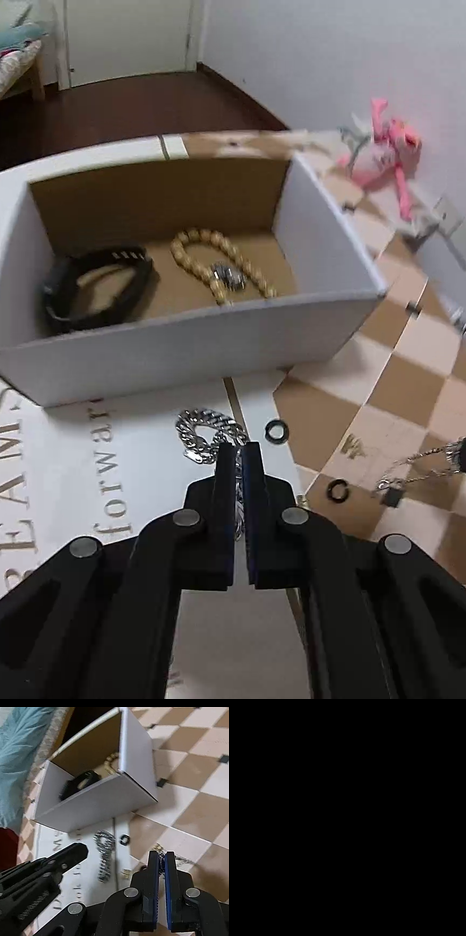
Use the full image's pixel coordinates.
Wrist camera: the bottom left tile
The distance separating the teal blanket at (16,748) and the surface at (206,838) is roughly 709 mm.
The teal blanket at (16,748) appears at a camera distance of 589 mm.
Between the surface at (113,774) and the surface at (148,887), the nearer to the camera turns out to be the surface at (148,887).
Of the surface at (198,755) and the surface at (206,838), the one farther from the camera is the surface at (198,755).
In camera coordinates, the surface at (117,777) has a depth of 167 mm.
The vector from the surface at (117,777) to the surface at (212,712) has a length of 178 mm.
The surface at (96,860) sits 248 mm from the camera.
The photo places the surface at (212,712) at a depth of 198 mm.
